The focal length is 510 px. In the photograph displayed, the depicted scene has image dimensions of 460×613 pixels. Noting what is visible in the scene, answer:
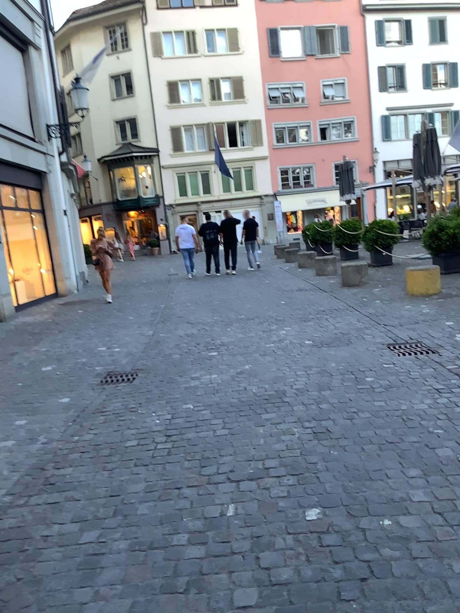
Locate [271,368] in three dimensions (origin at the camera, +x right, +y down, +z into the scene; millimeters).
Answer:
(386, 638, 4723)

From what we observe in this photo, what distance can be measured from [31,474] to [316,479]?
1705 mm

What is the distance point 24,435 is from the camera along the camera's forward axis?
3.70 m

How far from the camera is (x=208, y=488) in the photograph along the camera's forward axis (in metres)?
2.60

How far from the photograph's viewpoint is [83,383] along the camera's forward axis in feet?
16.1

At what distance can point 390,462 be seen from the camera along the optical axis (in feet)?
8.77

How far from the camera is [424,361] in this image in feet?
14.9

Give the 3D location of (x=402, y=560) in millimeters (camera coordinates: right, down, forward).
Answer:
(644, 967, 1896)

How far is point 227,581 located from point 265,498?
575mm

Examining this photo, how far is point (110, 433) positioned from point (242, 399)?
3.36ft

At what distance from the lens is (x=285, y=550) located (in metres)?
2.03

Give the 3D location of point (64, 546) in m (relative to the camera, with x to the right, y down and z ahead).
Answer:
(-0.73, 1.09, 2.26)

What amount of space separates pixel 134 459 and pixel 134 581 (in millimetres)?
1133

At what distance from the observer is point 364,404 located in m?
3.57

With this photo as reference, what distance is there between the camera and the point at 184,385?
4.54m

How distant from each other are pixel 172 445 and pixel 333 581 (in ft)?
5.18

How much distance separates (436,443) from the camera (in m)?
2.85
